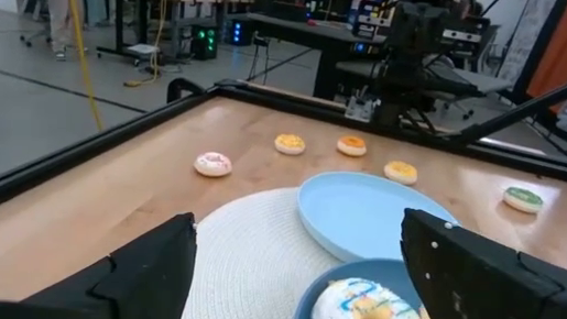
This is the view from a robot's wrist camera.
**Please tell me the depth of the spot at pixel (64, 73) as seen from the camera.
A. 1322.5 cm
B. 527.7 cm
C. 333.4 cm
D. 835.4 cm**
C. 333.4 cm

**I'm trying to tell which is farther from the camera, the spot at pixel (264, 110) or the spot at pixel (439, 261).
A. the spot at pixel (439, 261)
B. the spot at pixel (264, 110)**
B. the spot at pixel (264, 110)

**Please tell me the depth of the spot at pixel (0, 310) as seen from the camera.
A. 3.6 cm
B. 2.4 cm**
A. 3.6 cm

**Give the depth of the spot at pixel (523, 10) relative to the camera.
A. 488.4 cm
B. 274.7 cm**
A. 488.4 cm

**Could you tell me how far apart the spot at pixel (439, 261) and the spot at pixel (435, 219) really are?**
1.3 cm.

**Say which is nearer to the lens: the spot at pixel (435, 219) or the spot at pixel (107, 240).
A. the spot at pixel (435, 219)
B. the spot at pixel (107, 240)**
A. the spot at pixel (435, 219)

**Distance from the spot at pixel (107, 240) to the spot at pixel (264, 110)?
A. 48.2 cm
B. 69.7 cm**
A. 48.2 cm

